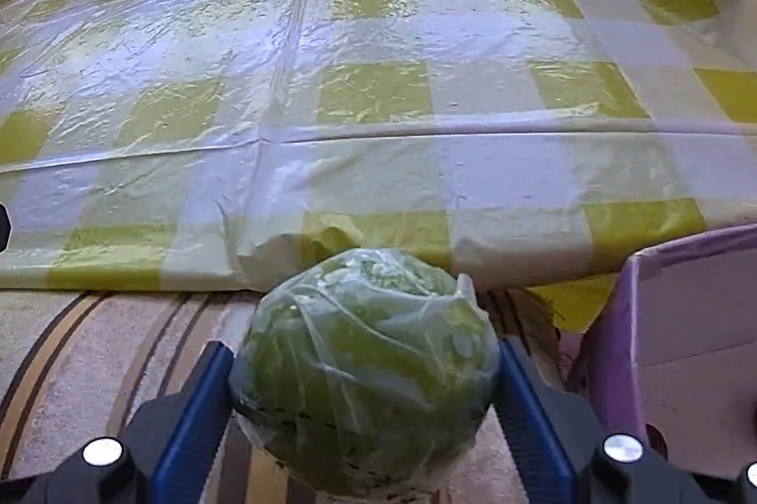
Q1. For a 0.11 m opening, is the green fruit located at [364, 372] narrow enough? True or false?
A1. True

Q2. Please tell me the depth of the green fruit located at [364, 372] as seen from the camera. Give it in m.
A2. 0.093 m

